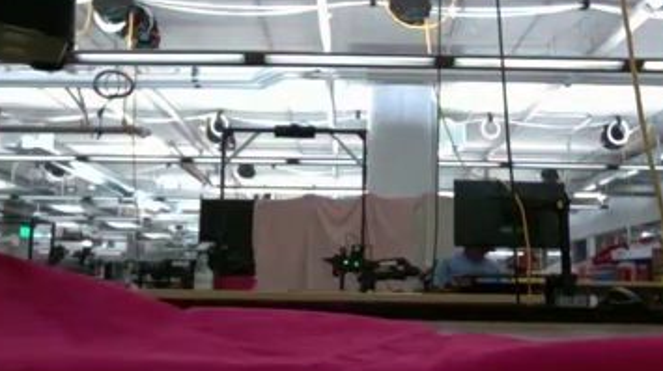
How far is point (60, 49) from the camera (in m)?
0.311
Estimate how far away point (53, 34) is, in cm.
28.4
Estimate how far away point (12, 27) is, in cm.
28.1
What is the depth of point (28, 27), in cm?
28.2
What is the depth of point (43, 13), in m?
0.282
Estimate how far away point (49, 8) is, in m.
0.284
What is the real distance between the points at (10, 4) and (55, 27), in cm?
2.0
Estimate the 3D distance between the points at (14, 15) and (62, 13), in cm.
2.1
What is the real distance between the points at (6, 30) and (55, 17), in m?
0.024
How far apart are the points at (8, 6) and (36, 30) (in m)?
0.016
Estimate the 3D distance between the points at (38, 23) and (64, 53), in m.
0.029
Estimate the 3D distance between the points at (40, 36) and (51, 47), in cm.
1.2
